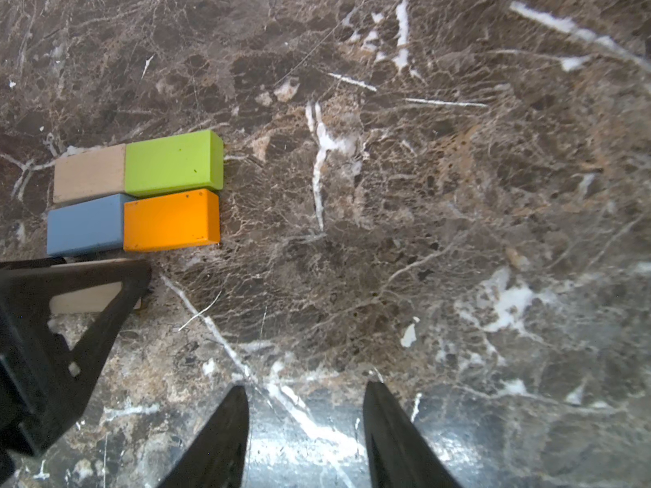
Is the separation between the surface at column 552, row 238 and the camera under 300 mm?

yes

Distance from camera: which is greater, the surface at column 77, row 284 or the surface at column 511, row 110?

the surface at column 511, row 110

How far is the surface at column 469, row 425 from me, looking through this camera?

132 mm

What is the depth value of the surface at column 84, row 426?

167 mm

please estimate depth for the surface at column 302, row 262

153 mm

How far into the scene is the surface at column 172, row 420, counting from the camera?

157 mm

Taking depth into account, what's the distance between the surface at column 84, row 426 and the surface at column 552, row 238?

286 mm

